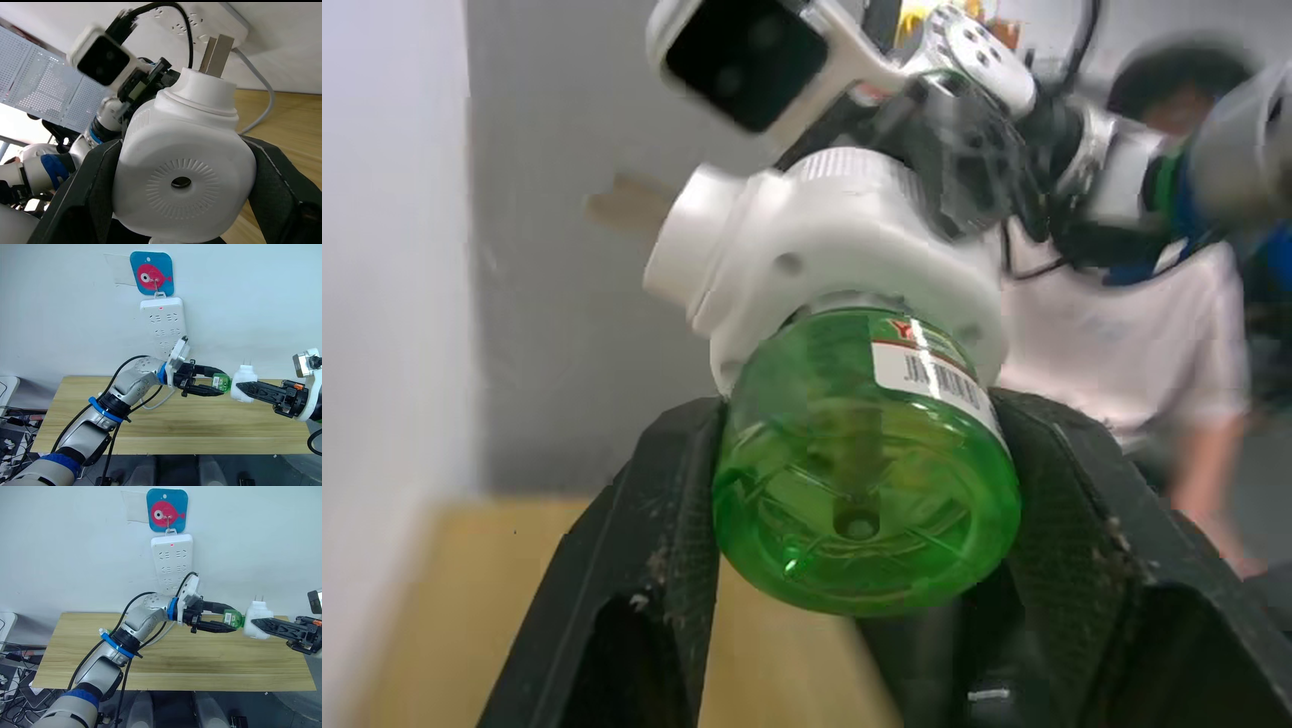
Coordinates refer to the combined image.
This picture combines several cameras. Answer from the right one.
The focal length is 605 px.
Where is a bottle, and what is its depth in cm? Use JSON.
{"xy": [861, 473], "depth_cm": 7.8}
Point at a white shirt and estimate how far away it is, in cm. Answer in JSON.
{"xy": [1141, 335], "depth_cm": 93.5}
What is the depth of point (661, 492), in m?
0.07
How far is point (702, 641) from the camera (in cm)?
7.3
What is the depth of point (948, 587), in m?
0.09
